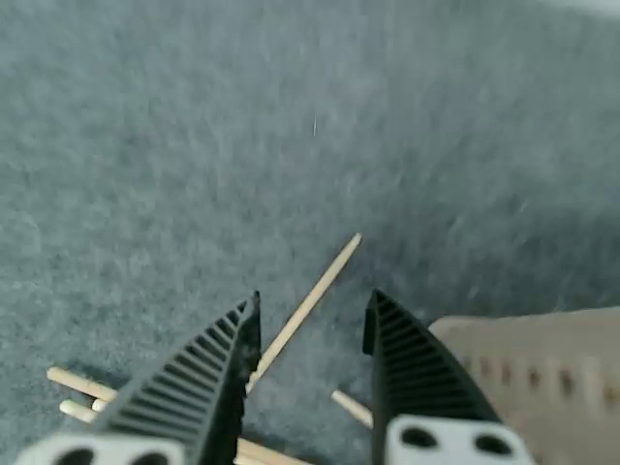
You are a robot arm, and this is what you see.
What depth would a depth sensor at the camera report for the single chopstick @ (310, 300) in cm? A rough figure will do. 23 cm
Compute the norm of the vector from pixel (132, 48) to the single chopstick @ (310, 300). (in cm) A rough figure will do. 18 cm
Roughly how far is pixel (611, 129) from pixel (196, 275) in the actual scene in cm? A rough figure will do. 26 cm
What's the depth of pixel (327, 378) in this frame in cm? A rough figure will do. 22 cm
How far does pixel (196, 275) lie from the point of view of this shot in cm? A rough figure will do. 22 cm
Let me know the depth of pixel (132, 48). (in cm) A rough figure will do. 25 cm
